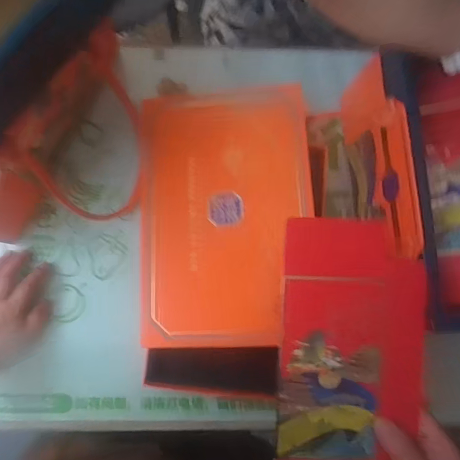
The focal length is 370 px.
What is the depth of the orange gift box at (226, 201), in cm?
50.2
